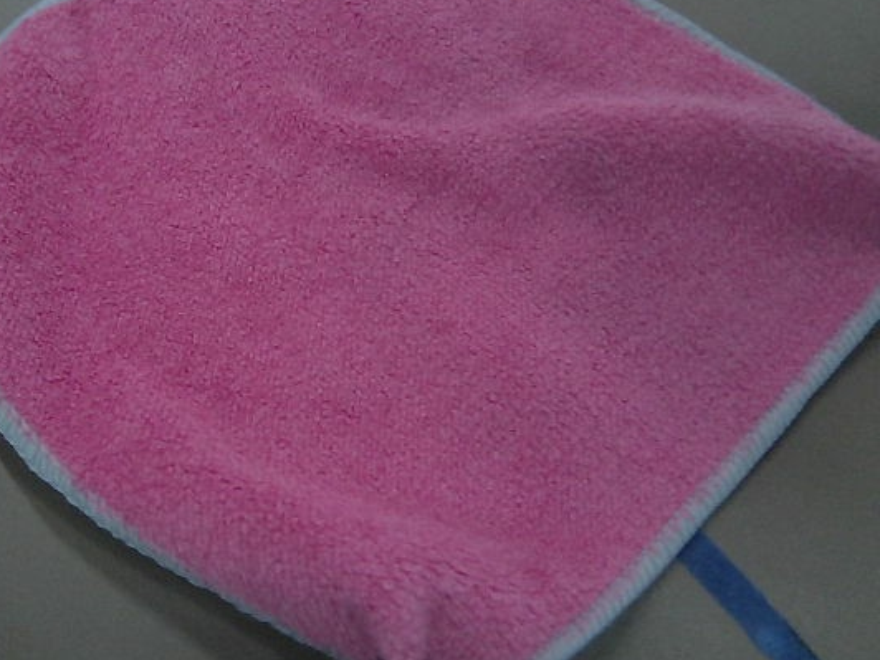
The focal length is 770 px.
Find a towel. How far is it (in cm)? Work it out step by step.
Location: (386, 267)
Edges: (20, 19), (726, 492)
Span in the image = √((726 - 20)² + (492 - 19)²) = 850 px
Physical span ≈ 25.6 cm
Distance = focal length × physical span / span in the image = 770 × 25.6 / 850 = 23.2 cm
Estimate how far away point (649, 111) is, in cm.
23.2
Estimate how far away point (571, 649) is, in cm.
17.1
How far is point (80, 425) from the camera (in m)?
0.193
